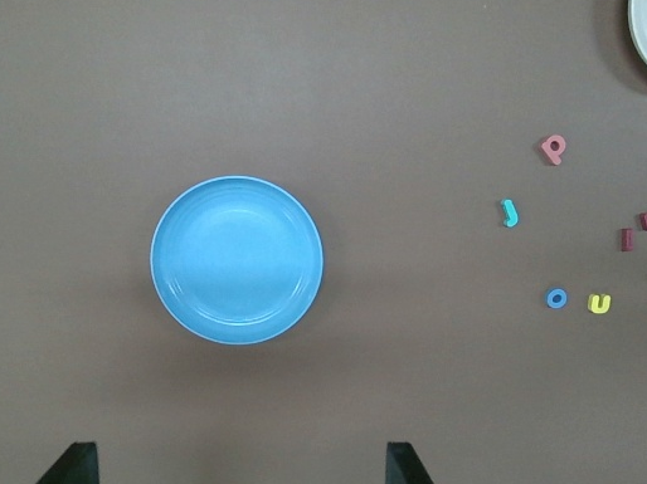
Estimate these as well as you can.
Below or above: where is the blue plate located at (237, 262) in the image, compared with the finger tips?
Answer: In the image, the blue plate located at (237, 262) is above the finger tips.
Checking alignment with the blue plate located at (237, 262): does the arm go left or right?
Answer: To line up with the blue plate located at (237, 262), the gripper must shift left.
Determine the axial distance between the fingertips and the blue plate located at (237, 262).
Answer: Measured along the approach axis, the fingertips are short of the blue plate located at (237, 262) by 41.9 cm.
